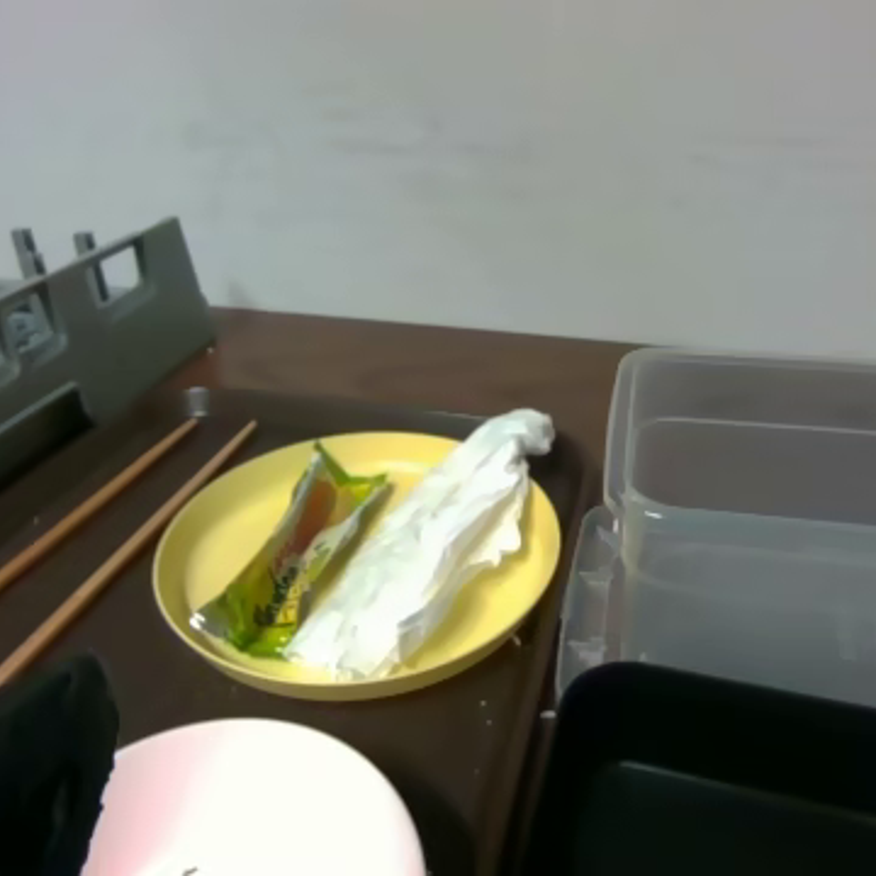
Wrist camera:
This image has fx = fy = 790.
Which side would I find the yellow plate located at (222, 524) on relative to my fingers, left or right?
left
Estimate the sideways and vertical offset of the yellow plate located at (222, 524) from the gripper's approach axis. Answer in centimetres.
left by 13.8; down by 13.4
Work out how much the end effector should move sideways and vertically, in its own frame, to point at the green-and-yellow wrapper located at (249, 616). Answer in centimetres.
left by 10.6; down by 14.0
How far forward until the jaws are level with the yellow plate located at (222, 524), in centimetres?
26.9
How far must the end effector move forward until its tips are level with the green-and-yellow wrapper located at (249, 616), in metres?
0.203
